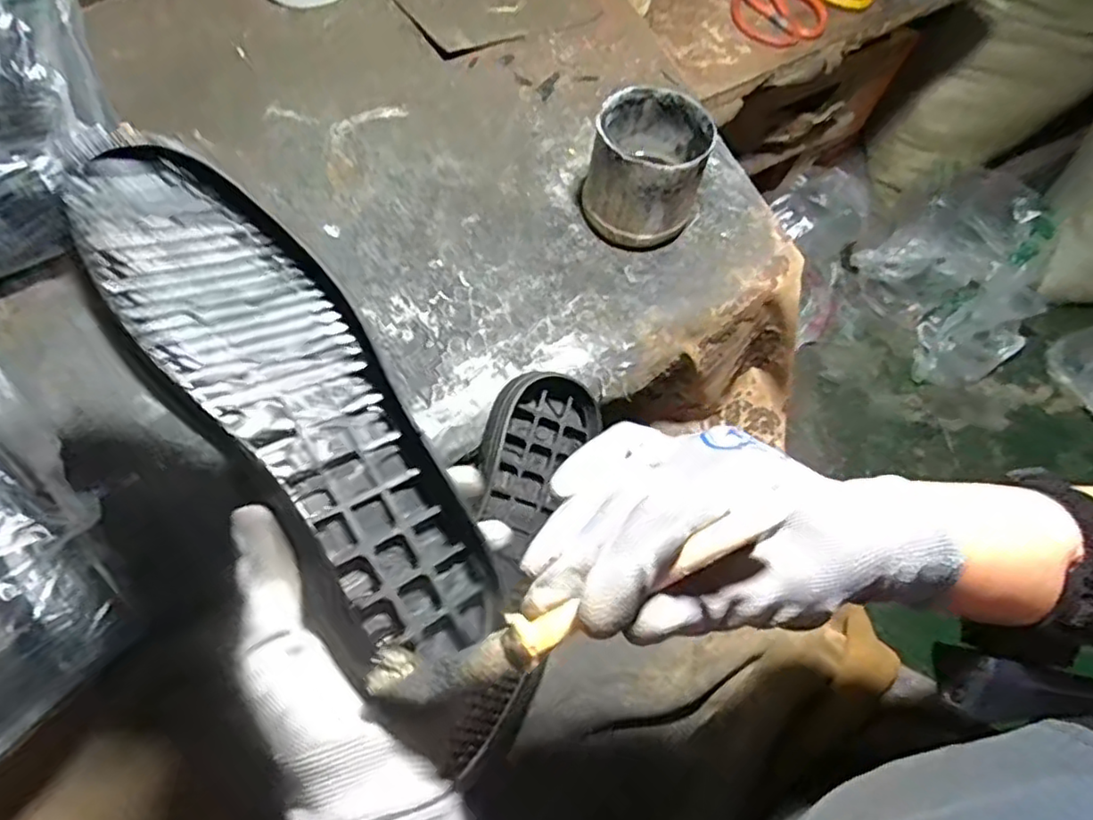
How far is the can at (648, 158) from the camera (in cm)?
51.8
